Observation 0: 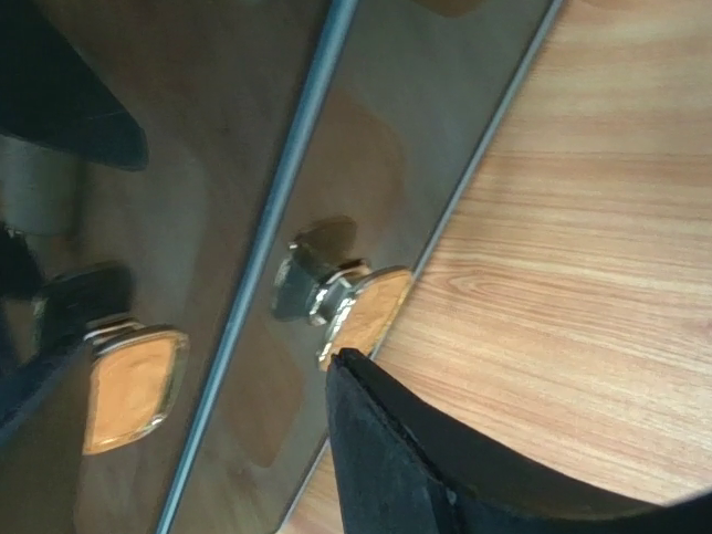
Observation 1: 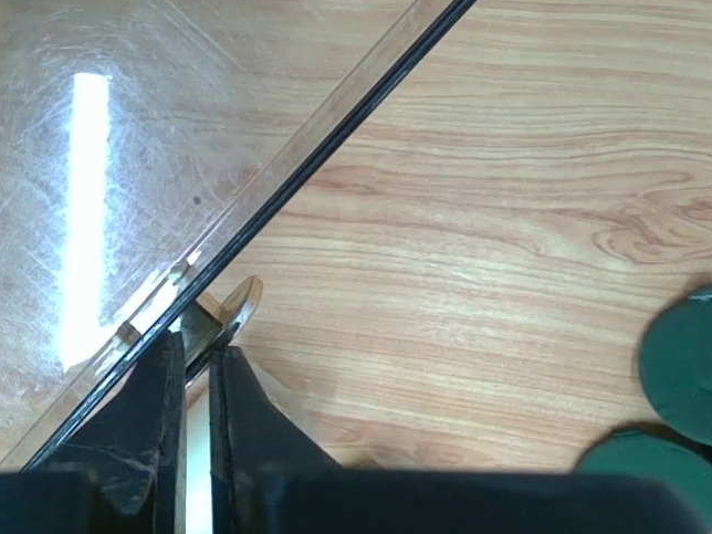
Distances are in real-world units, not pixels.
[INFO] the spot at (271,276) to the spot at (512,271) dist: 8.9 centimeters.
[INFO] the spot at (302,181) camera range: 26.8 centimeters.
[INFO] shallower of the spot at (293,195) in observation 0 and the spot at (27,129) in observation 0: The spot at (27,129) in observation 0.
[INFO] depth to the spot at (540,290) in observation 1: 28.3 centimeters.
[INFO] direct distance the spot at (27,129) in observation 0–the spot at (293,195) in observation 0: 6.8 centimeters.
